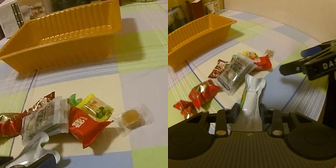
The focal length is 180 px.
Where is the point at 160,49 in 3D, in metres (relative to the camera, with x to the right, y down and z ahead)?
(0.145, -0.072, 0.324)

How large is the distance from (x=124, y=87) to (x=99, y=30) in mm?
229

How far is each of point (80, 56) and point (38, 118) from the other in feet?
0.522

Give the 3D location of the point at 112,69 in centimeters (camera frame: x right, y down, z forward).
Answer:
(4.9, -2.6, 31.2)

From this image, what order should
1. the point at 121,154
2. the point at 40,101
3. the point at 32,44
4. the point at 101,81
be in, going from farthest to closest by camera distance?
the point at 32,44
the point at 101,81
the point at 40,101
the point at 121,154

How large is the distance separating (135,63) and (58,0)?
1.337ft

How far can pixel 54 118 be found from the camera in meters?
0.211

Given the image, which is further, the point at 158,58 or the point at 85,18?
the point at 85,18

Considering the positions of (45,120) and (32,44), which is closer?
(45,120)

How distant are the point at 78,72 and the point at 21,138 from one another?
0.156 m

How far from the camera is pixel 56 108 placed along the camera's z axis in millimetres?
219

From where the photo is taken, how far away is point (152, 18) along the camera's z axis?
0.440 meters

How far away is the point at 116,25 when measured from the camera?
30.3cm

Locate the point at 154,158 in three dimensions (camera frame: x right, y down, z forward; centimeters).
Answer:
(7.6, 8.0, 17.3)

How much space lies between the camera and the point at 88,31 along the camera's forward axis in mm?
464

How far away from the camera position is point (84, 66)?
341 millimetres

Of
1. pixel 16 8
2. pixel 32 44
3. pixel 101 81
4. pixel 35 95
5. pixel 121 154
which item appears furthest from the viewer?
pixel 16 8

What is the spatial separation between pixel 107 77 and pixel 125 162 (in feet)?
0.499

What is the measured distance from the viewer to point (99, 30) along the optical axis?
1.480 ft

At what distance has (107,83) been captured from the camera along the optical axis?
28.9cm

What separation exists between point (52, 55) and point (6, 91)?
12.5cm

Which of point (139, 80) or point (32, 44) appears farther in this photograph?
point (32, 44)

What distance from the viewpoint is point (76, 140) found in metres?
0.221
